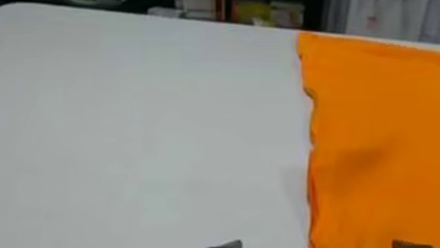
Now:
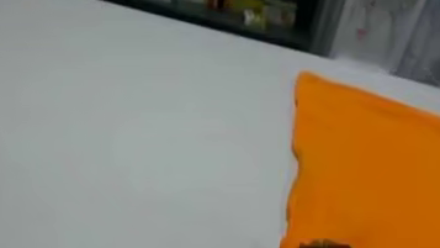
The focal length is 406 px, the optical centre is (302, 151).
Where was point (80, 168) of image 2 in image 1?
[88, 162]
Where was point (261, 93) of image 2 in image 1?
[274, 72]
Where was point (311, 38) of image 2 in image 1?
hidden
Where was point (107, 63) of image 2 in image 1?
[112, 64]
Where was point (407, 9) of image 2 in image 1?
out of view
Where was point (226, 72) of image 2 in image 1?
[234, 58]
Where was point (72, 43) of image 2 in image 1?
[75, 51]
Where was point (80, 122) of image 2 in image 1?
[86, 119]
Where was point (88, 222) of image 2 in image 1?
[98, 213]
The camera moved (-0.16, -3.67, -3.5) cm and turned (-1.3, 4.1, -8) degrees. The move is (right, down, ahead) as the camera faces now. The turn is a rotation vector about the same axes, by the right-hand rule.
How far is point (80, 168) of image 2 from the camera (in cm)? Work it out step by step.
Same point in image 1: (88, 162)
Lens distortion: small
Corrected for the turn = (88, 162) rotated by (1.3, -4.1, 8) degrees = (51, 120)
Parallax in y = 120 - 168 = -48 px
Pixels from centre = 120 - 151 = -31 px
Depth = (focal length * move down - pixels from centre * move ahead) / parallax = (406 * (-3.67) - (-31) * (-3.5)) / (-48) = (-1490.02 - 108.5) / (-48) = -1598.52 / (-48) = 33.3 cm
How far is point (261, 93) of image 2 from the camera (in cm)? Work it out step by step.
Same point in image 1: (274, 72)
Lens distortion: small
Corrected for the turn = (274, 72) rotated by (1.3, -4.1, 8) degrees = (257, 57)
Parallax in y = 57 - 93 = -36 px
Pixels from centre = 57 - 151 = -94 px
Depth = (focal length * move down - pixels from centre * move ahead) / parallax = (406 * (-3.67) - (-94) * (-3.5)) / (-36) = (-1490.02 - 329) / (-36) = -1819.02 / (-36) = 50.5 cm
